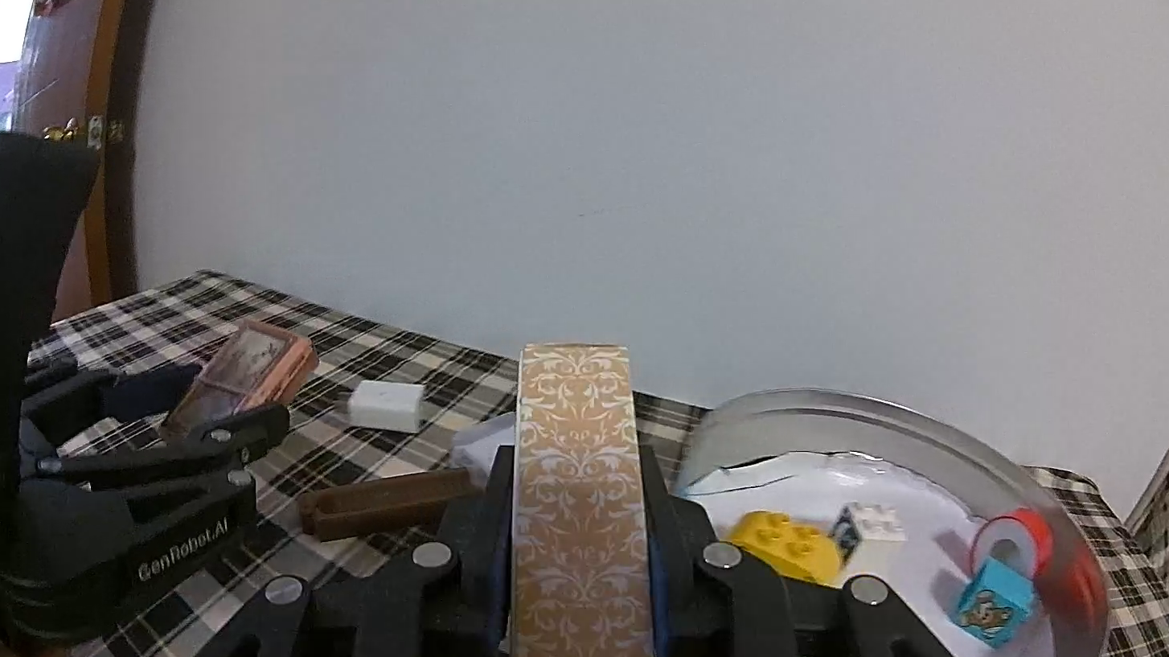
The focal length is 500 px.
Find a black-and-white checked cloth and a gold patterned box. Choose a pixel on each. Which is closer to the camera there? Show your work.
Black-and-white checked cloth: at (405, 359), depth: about 41.6 cm
Gold patterned box: at (580, 527), depth: about 8.8 cm
Comparison: 8.8 < 41.6
Closer: gold patterned box
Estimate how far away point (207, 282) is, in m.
0.500
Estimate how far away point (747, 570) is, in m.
0.071
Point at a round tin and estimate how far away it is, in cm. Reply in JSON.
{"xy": [871, 415], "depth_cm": 30.3}
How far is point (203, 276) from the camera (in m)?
0.516
